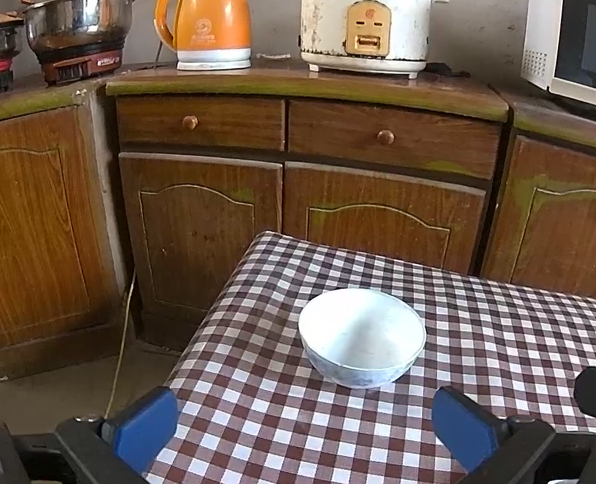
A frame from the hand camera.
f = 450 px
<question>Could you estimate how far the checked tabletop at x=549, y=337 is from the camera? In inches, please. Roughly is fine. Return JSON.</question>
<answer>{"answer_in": 20}</answer>
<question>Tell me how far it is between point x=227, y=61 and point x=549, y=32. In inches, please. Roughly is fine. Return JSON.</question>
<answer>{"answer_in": 25}</answer>
